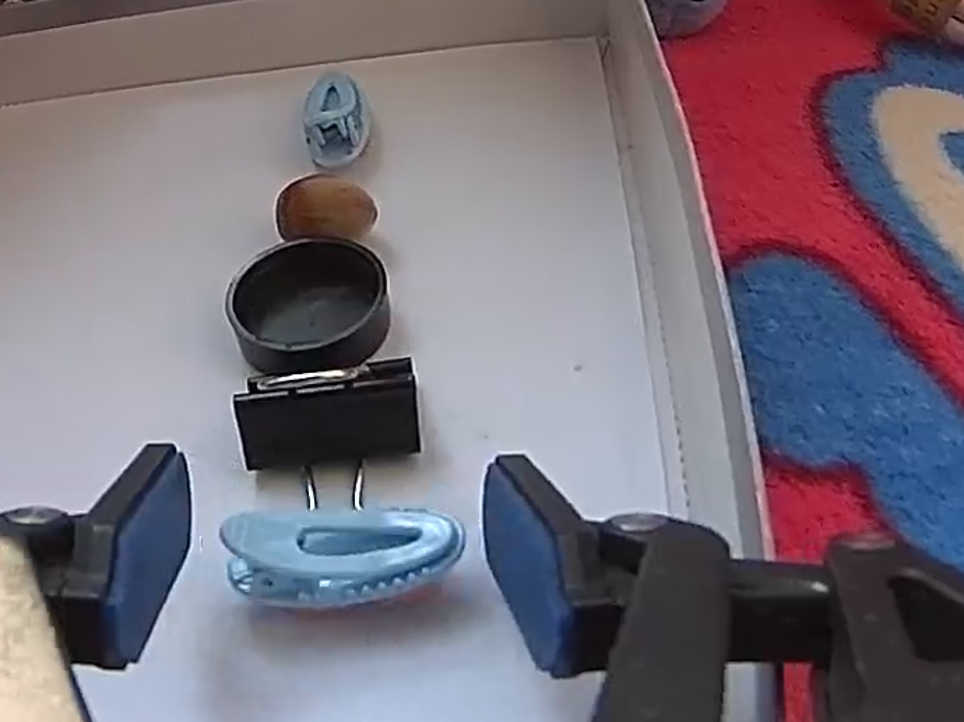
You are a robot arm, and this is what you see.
Point to a blue hair clip.
column 340, row 556
